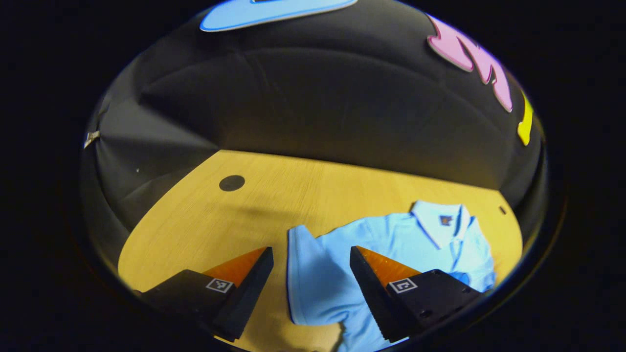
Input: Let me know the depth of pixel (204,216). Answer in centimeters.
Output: 19.5 cm
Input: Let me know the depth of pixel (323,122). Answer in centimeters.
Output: 24.5 cm
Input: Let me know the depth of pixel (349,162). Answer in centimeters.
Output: 32.0 cm
